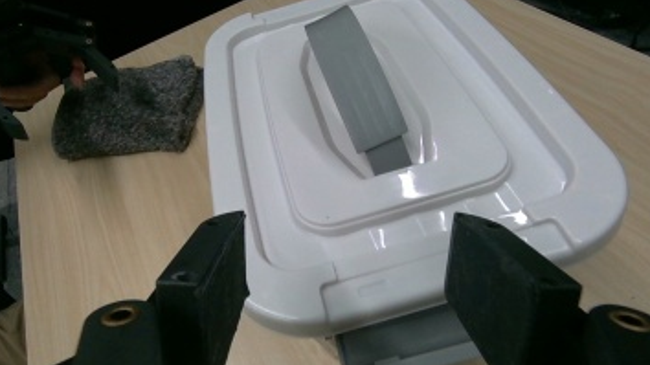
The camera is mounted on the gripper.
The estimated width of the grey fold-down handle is 25 mm.
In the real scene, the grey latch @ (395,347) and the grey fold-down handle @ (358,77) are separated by 117 mm, point to point.
